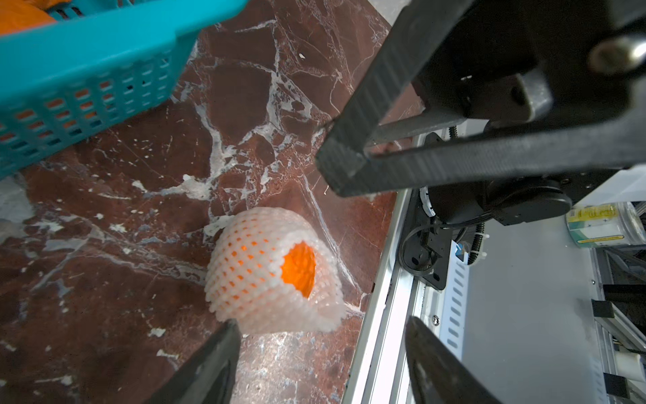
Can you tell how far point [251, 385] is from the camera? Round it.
16 centimetres
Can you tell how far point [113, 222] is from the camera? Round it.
15 centimetres
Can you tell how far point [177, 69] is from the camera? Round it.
14 centimetres
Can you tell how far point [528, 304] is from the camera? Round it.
35 centimetres
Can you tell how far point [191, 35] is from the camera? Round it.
12 centimetres
